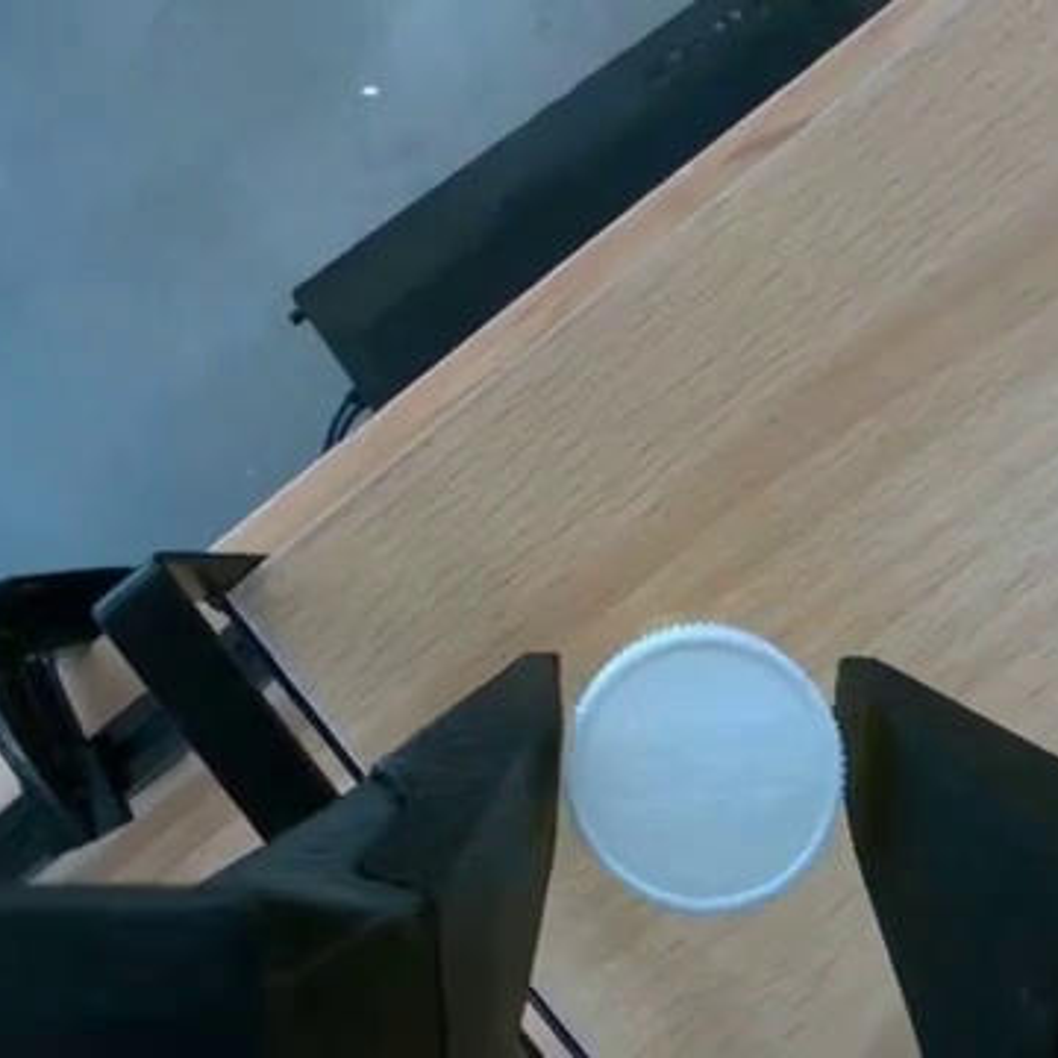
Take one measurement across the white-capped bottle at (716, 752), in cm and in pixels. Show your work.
Actual size ≈ 2.7 cm
Opposite edges: (619, 877), (789, 659)
Apparent size = √((789 − 619)² + (877 − 659)²) = 276 px
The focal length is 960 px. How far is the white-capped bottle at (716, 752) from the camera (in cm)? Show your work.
Depth = focal length × actual size / apparent size = 960 × 2.7 / 276 = 9.4 cm
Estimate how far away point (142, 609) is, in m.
0.122
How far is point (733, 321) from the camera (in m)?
0.149
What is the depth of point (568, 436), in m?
0.150
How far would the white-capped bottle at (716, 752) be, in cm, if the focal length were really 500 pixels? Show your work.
Depth = focal length × actual size / apparent size = 500 × 2.7 / 276 = 4.9 cm
